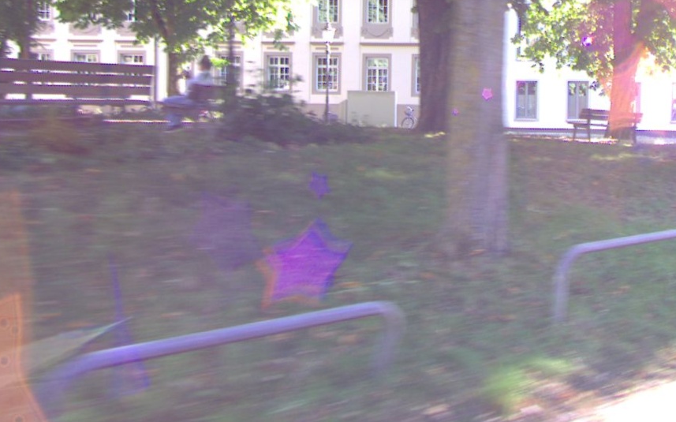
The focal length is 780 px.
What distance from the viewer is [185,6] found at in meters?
25.2

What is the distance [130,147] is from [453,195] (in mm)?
3327

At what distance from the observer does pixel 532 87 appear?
37.5m

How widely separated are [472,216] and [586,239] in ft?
4.69

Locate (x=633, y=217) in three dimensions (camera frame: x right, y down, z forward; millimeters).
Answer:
(3195, 73, 8248)

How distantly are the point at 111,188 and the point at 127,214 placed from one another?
0.50 metres

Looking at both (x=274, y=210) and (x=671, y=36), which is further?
(x=671, y=36)

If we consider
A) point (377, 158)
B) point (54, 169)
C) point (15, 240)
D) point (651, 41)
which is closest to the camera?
point (15, 240)

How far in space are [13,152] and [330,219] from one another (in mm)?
2818

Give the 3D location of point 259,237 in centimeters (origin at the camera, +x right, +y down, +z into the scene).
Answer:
(-57, 18, 591)

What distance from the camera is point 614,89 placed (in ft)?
77.4

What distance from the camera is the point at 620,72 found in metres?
23.3

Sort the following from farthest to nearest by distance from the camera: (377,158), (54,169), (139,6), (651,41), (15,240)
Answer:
(139,6) > (651,41) > (377,158) > (54,169) > (15,240)

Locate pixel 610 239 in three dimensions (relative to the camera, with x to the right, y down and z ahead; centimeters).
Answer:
(245, 25, 690)

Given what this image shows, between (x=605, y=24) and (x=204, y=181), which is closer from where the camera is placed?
(x=204, y=181)

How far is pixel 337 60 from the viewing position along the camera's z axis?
130ft

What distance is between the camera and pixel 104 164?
23.6 feet

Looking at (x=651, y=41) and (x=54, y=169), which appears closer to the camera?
(x=54, y=169)

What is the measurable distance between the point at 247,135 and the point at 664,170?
698cm

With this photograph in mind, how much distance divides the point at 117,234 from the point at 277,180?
2.13m

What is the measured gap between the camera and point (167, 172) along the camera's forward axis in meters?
7.07

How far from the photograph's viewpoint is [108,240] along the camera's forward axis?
5465mm

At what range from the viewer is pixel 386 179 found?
8.41 metres
